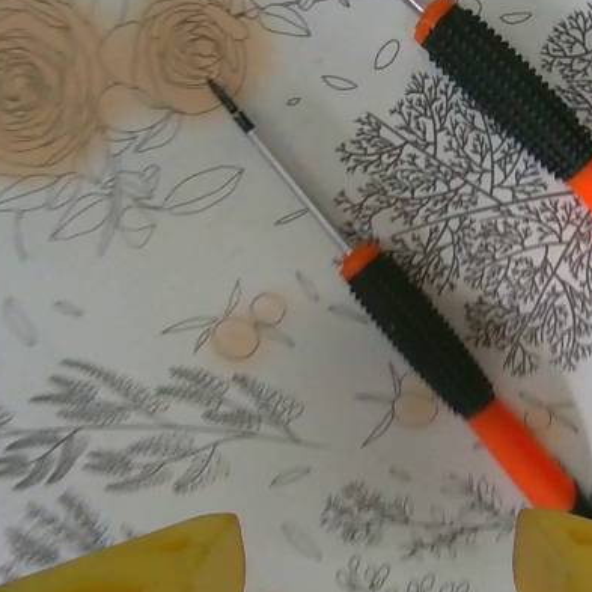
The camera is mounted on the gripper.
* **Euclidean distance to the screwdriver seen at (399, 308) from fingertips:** 5.4 centimeters
